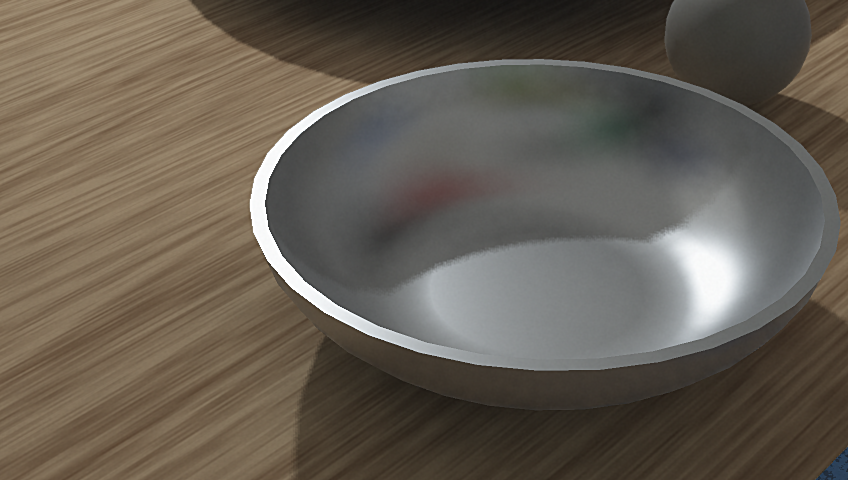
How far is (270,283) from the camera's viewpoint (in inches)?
11.57

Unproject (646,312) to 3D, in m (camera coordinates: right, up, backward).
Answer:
(0.047, -0.015, -0.276)

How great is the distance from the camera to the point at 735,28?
33.5 centimetres

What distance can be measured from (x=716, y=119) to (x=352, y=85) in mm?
116

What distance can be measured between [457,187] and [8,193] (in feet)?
0.371

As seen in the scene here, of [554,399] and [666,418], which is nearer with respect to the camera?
[554,399]

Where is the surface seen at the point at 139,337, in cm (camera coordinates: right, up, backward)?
(-6.0, -2.1, -27.8)

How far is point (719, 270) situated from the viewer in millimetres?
283

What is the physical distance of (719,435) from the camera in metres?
0.250

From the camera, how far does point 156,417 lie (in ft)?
0.843

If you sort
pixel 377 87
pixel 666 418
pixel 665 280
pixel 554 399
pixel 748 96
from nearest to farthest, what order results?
pixel 554 399 → pixel 666 418 → pixel 665 280 → pixel 377 87 → pixel 748 96

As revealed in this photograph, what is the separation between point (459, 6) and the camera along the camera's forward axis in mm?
420

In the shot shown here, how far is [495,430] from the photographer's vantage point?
25.2 centimetres

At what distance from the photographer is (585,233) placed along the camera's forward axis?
30.2 cm

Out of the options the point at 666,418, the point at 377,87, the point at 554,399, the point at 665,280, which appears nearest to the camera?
the point at 554,399

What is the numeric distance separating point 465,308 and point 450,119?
0.191 ft

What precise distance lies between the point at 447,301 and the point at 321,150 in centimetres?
4.7

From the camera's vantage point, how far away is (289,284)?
0.794 feet

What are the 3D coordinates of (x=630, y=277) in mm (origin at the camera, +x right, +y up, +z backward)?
(45, -8, -287)

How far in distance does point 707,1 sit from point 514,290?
0.106 m

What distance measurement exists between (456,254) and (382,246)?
1.7 cm

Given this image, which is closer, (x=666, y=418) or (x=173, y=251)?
(x=666, y=418)
